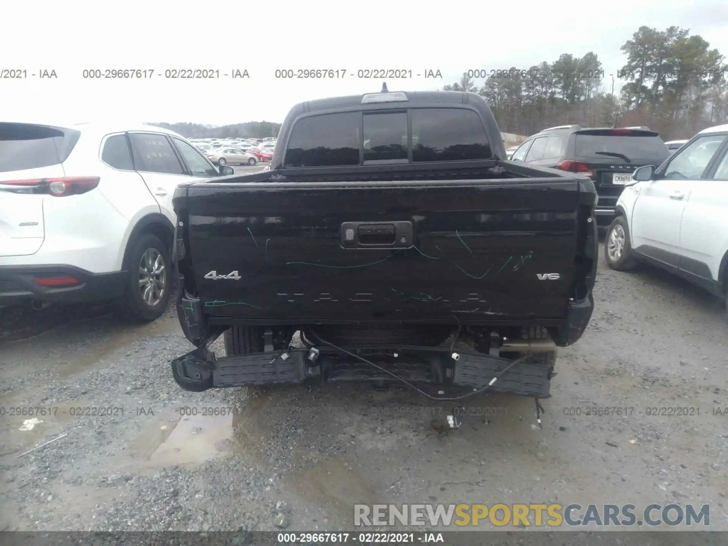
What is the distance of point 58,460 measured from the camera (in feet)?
9.93

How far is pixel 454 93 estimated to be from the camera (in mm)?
4367

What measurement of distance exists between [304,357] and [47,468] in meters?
1.59

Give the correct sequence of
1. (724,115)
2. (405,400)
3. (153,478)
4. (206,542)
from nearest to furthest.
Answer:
(206,542) → (153,478) → (405,400) → (724,115)

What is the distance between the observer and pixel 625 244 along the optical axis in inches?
258

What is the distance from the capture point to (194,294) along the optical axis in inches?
115

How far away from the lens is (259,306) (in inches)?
111

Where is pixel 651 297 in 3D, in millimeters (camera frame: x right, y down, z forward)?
(3241, 271, 5820)

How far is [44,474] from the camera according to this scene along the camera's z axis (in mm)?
2887

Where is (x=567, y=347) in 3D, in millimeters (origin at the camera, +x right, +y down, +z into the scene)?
(1776, 655, 4523)

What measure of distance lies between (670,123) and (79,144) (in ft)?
96.7

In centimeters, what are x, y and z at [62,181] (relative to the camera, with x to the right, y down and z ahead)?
(-239, -72, 409)

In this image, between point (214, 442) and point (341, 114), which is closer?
point (214, 442)

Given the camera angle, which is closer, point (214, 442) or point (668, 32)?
point (214, 442)

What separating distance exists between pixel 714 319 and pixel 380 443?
13.0ft

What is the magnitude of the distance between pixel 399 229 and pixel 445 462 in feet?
4.56

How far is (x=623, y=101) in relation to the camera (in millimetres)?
26047

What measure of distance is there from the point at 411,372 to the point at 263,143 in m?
45.7

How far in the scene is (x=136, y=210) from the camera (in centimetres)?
477

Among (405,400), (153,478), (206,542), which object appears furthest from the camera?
(405,400)

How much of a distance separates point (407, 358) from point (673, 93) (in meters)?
28.8

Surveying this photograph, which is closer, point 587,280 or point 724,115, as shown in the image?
point 587,280

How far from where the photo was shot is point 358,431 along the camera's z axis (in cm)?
329
